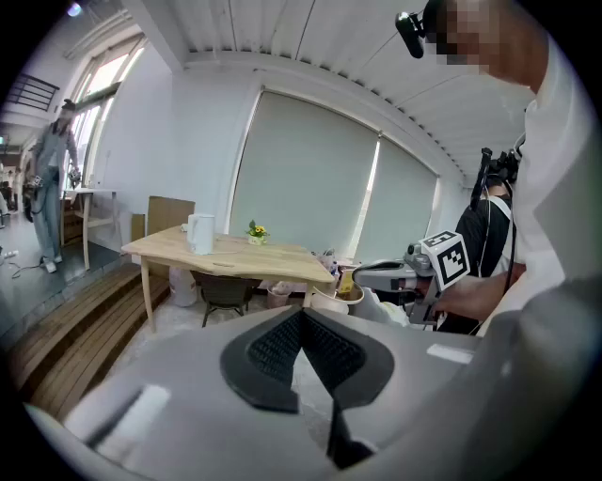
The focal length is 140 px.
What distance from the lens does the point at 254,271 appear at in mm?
778

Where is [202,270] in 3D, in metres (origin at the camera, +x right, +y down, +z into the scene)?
(-0.538, 0.176, 0.678)

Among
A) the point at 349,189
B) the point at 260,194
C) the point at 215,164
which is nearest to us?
the point at 215,164

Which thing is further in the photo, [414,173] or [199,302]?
[414,173]

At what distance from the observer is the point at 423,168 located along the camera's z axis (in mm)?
2061

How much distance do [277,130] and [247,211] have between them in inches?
41.80

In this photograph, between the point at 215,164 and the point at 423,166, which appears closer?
the point at 215,164

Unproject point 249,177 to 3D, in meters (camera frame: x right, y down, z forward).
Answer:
(-0.591, -0.708, 1.515)

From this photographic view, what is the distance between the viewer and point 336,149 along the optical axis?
1669 millimetres

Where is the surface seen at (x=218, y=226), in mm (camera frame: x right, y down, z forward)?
(-887, -121, 1405)

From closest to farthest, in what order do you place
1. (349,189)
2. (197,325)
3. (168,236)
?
(168,236) < (197,325) < (349,189)

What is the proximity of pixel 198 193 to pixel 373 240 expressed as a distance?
2.465 metres

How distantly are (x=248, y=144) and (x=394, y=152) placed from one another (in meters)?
2.196

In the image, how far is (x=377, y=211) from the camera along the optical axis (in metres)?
2.033

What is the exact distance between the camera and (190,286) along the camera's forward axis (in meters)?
1.160

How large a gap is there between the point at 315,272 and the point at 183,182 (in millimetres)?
1617

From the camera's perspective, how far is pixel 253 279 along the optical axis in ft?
2.846

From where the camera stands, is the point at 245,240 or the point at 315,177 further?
the point at 315,177

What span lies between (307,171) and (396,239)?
6.320ft

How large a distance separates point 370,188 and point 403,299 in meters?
2.078

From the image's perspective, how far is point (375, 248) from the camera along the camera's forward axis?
2187 mm

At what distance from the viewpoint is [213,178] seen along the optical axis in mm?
1283

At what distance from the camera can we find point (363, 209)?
195.9 cm
